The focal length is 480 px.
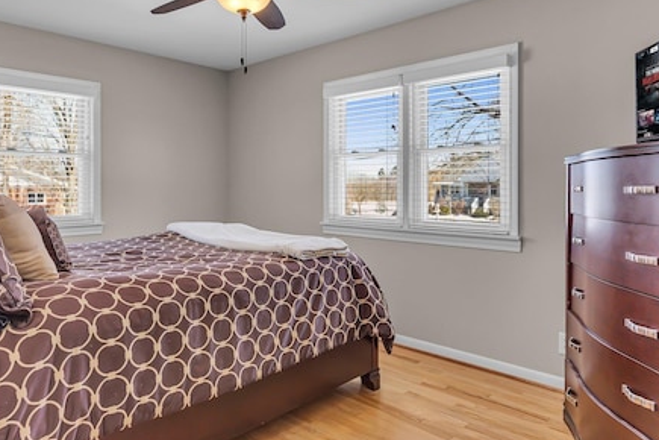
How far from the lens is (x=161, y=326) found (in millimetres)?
1841

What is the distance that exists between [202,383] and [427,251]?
2.13 metres

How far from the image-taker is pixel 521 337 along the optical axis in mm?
3225

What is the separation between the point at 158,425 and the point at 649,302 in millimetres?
1827

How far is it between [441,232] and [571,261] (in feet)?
4.14

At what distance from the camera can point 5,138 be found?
3475 millimetres

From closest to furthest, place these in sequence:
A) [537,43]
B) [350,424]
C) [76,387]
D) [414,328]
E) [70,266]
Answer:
[76,387], [70,266], [350,424], [537,43], [414,328]

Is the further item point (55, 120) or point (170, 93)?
point (170, 93)

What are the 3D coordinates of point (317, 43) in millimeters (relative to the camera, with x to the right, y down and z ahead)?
(-113, -1579, 4145)

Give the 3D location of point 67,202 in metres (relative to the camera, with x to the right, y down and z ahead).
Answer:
(-2.23, -0.15, 3.89)

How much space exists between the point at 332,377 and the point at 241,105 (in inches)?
125

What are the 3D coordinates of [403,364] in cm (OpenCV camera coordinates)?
(50, 99, 342)

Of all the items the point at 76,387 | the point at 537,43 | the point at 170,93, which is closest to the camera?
the point at 76,387

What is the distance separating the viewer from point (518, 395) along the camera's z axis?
2.98 metres

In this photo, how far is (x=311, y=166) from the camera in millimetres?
4380

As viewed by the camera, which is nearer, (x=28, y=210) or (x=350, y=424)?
(x=28, y=210)

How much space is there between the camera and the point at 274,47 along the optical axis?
4.23m

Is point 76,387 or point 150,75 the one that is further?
point 150,75

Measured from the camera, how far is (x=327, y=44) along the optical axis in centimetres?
415

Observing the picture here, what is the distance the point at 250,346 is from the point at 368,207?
2.09m

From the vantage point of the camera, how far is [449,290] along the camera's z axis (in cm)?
354

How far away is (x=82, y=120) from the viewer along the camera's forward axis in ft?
12.9

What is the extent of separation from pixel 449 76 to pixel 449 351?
1969 millimetres
